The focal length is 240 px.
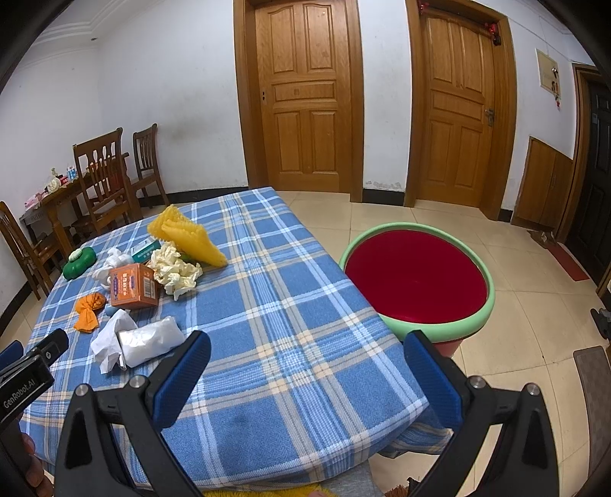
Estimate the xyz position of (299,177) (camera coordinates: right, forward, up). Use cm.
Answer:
(-6.2, 204.3, 80.3)

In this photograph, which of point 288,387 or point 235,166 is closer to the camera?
point 288,387

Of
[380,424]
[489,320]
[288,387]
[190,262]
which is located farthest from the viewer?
[489,320]

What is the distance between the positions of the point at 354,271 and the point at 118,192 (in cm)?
164.0

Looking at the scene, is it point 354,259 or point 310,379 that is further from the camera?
point 354,259

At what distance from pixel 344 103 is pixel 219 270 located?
1873 millimetres

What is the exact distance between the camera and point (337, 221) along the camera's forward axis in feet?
5.274

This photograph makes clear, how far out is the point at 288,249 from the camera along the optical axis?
0.323 meters

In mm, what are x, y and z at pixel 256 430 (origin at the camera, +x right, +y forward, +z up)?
(-36, 136, -118)

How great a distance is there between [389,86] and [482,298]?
1.684 meters

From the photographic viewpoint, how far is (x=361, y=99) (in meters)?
1.355

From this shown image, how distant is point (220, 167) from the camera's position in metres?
1.906

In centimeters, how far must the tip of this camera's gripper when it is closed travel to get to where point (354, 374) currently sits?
7.5

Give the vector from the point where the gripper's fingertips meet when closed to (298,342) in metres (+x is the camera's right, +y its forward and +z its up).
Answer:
(-0.008, 0.072, -0.031)

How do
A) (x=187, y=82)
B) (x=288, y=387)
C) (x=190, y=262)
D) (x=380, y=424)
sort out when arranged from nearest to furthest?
(x=380, y=424)
(x=288, y=387)
(x=190, y=262)
(x=187, y=82)

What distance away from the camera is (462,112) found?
134.2 centimetres

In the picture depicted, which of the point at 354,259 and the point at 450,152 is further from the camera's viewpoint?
the point at 450,152

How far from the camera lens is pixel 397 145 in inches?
59.71

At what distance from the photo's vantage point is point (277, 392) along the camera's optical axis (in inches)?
6.39

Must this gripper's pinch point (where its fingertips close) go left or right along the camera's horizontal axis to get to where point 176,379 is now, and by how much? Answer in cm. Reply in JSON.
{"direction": "left", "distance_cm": 5.0}

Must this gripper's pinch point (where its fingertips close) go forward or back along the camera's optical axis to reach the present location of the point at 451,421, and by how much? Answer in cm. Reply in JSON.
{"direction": "back", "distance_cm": 7.4}

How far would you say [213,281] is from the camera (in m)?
0.275

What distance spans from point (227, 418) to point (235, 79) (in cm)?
209.9

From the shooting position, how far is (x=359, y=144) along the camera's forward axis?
157.1 centimetres

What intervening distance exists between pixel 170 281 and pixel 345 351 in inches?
7.95

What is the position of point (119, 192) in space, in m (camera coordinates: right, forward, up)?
(-1.276, 1.162, 0.500)

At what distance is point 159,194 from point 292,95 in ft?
5.663
